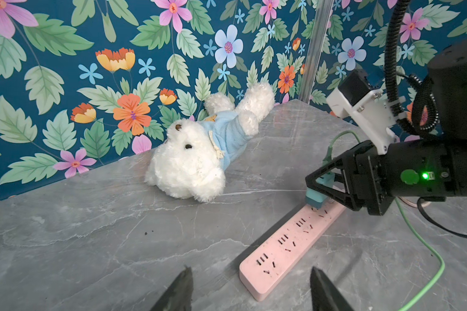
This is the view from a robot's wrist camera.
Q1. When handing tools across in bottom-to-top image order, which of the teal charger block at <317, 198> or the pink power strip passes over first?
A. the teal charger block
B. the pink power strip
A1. B

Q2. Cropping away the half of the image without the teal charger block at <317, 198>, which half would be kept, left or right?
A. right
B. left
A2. A

